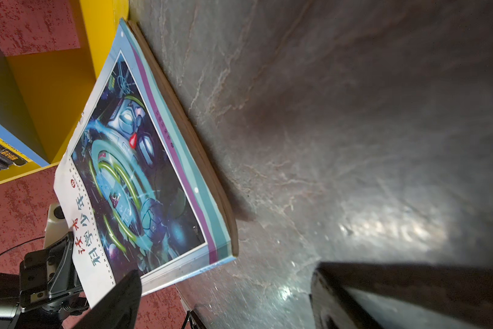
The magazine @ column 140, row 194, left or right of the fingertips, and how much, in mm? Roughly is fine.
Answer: left 68mm
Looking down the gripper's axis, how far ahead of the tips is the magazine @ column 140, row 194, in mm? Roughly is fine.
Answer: 83mm
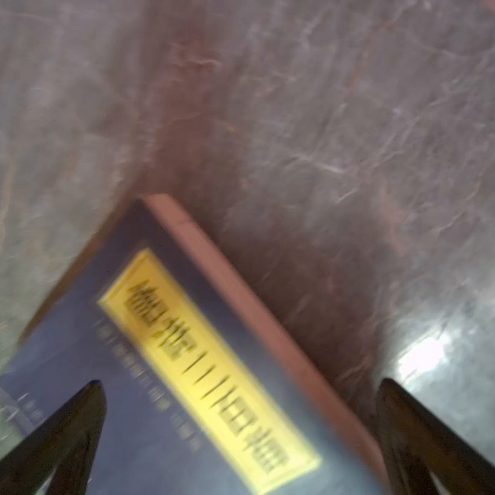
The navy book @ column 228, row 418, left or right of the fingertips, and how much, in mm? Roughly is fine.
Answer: left 2mm
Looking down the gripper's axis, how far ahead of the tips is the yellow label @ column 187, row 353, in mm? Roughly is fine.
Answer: 19mm
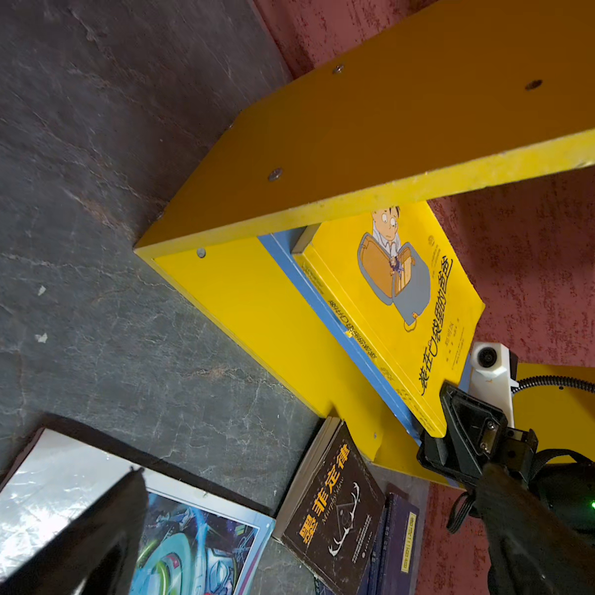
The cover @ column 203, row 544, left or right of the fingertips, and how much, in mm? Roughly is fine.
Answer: left 98mm
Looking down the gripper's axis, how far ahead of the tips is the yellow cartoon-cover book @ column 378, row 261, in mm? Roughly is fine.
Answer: 169mm
